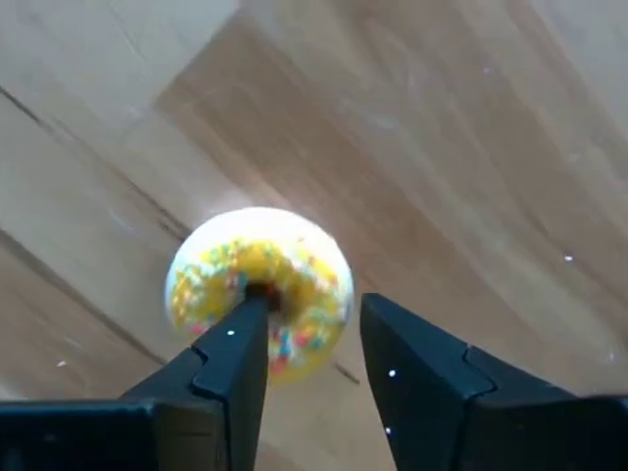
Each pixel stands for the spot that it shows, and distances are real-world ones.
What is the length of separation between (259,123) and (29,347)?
94 millimetres

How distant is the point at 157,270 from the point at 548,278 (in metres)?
0.11

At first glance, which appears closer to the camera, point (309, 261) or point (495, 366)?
point (495, 366)

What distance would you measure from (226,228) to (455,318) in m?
0.07

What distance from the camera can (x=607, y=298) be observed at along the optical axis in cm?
13.0

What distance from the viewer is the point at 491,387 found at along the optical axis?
0.06 m

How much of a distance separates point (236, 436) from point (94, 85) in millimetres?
84

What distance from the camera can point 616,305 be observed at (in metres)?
0.13

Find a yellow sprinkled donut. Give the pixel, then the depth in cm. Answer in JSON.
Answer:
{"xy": [306, 291], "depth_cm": 10.1}

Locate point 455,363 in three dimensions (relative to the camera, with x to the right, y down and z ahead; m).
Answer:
(0.022, 0.020, 0.070)

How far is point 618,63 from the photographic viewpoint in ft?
0.35

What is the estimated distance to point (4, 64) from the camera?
93 mm

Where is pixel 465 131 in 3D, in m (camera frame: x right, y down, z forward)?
(0.037, -0.026, 0.109)

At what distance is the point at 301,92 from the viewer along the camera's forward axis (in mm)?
102

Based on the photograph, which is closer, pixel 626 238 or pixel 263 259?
pixel 263 259

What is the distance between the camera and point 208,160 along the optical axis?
0.10m

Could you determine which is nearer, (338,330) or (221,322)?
(221,322)

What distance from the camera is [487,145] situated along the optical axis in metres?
0.11
